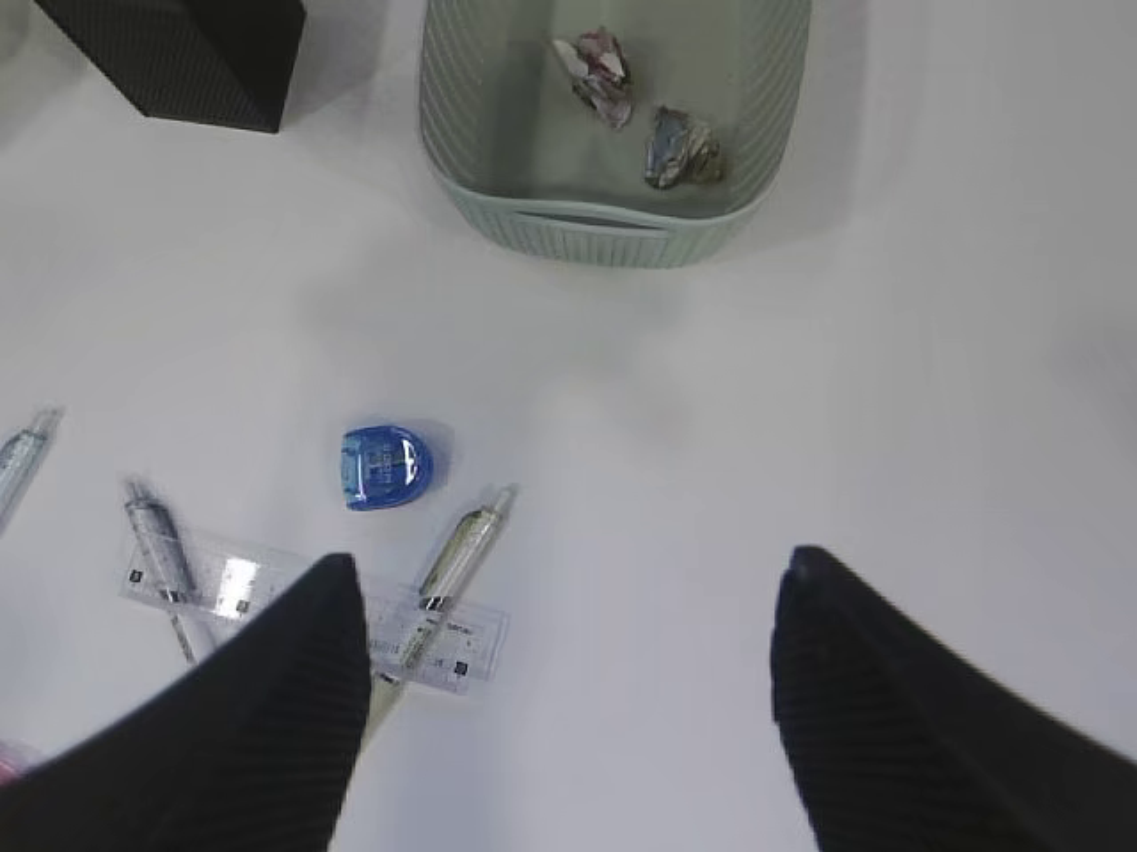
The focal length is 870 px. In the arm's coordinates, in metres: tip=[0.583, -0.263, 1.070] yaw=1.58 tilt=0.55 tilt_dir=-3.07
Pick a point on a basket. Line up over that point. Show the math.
Basket: at (530, 167)
Where the gripper would land: (576, 521)
Error right in the picture ≈ -0.022 m
Error up in the picture ≈ 0.175 m
Picture right, in the arm's axes = (cos(yaw), sin(yaw)) = (cos(1.58), sin(1.58)) = (-0.009, 1.000)
Picture up, in the arm's axes = (-sin(yaw), cos(yaw)) = (-1.000, -0.009)
Move = error right × picture right + error up × picture up = -0.022 × (-0.009, 1.000) + 0.175 × (-1.000, -0.009) = (-0.175, -0.024) m
Target = tip + move = (0.583, -0.263) + (-0.175, -0.024) = (0.408, -0.287) m
Distance to move = √((-0.175)² + (-0.024)²) = 0.177 m
Lined up already (within 0.02 m)? 0.177 ≥ 0.02, so no
